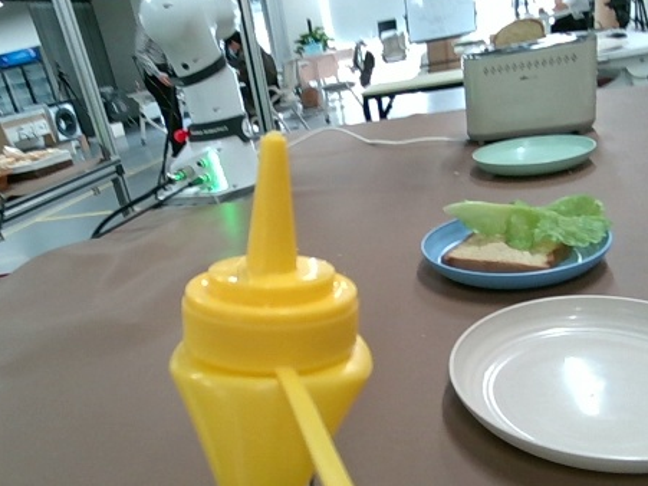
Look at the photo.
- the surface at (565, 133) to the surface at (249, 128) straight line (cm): 64
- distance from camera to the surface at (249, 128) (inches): 46
